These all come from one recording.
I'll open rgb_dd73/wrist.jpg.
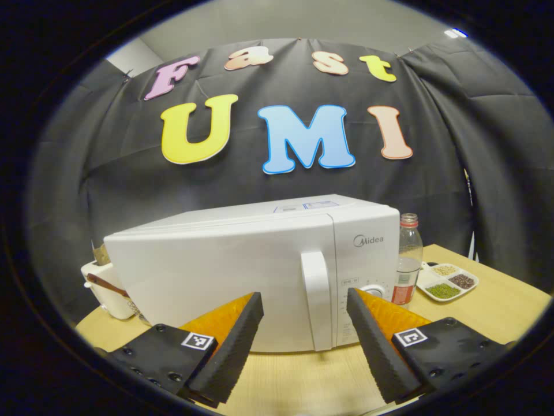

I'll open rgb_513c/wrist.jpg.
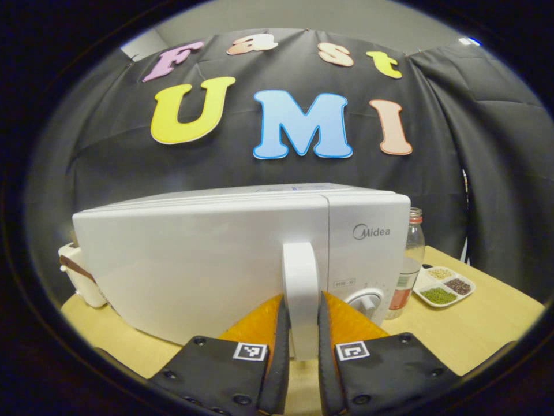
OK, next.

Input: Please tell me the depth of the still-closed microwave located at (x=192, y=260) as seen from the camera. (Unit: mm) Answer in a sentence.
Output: The still-closed microwave located at (x=192, y=260) has a depth from the camera of 141 millimeters.
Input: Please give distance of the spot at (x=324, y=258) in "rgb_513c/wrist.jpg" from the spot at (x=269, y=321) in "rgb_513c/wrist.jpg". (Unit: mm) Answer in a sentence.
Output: The direct distance between the spot at (x=324, y=258) in "rgb_513c/wrist.jpg" and the spot at (x=269, y=321) in "rgb_513c/wrist.jpg" works out to 72 millimeters.
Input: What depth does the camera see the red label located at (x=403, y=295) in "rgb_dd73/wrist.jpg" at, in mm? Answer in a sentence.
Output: Looking through the camera, the red label located at (x=403, y=295) in "rgb_dd73/wrist.jpg" is about 262 millimeters away.
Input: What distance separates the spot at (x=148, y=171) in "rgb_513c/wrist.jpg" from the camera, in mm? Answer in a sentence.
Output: Measured from the camera, the spot at (x=148, y=171) in "rgb_513c/wrist.jpg" is 561 millimeters away.
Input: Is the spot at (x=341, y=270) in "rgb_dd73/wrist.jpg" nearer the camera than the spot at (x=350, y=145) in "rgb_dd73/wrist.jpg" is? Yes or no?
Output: Yes
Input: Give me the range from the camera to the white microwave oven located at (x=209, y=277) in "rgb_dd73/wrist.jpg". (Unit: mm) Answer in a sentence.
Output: The white microwave oven located at (x=209, y=277) in "rgb_dd73/wrist.jpg" appears at a camera distance of 201 millimeters.
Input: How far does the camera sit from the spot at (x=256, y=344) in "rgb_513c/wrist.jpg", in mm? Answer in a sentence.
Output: The distance from the camera to the spot at (x=256, y=344) in "rgb_513c/wrist.jpg" is 72 millimeters.
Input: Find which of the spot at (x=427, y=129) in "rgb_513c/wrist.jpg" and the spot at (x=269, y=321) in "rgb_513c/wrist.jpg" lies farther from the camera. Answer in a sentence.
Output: Between the spot at (x=269, y=321) in "rgb_513c/wrist.jpg" and the spot at (x=427, y=129) in "rgb_513c/wrist.jpg", the one that lies farther from the camera is the spot at (x=427, y=129) in "rgb_513c/wrist.jpg".
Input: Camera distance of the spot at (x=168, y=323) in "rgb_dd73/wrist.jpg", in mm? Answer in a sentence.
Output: The spot at (x=168, y=323) in "rgb_dd73/wrist.jpg" appears at a camera distance of 217 millimeters.
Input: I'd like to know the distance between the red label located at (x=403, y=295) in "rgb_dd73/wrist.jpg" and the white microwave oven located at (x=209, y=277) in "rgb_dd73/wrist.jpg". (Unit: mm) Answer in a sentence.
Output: The direct distance between the red label located at (x=403, y=295) in "rgb_dd73/wrist.jpg" and the white microwave oven located at (x=209, y=277) in "rgb_dd73/wrist.jpg" works out to 349 millimeters.
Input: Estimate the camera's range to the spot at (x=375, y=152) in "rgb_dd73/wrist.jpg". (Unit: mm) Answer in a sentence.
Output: The estimated depth of the spot at (x=375, y=152) in "rgb_dd73/wrist.jpg" from the camera is 694 millimeters.
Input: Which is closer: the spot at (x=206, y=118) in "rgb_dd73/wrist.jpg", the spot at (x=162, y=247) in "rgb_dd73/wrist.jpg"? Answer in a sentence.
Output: Of the spot at (x=206, y=118) in "rgb_dd73/wrist.jpg" and the spot at (x=162, y=247) in "rgb_dd73/wrist.jpg", the lower depth value goes to the spot at (x=162, y=247) in "rgb_dd73/wrist.jpg".
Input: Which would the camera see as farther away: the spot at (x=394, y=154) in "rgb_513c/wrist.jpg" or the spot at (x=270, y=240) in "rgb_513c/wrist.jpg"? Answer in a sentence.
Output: Of the spot at (x=394, y=154) in "rgb_513c/wrist.jpg" and the spot at (x=270, y=240) in "rgb_513c/wrist.jpg", the camera is farther from the spot at (x=394, y=154) in "rgb_513c/wrist.jpg".
